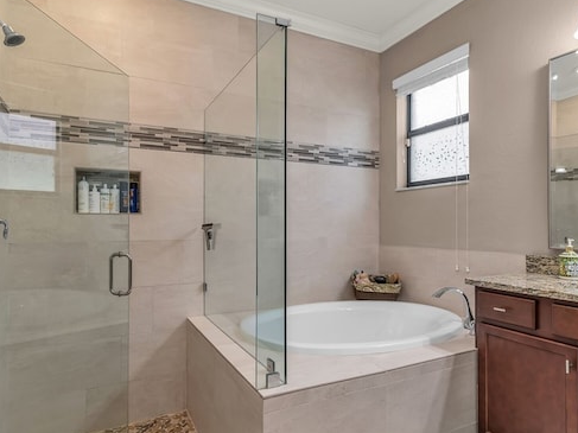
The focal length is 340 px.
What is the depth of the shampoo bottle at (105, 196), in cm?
190.9
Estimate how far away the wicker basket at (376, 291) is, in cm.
271.3
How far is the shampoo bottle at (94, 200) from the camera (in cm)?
186.3
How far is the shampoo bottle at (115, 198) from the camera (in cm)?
196.0
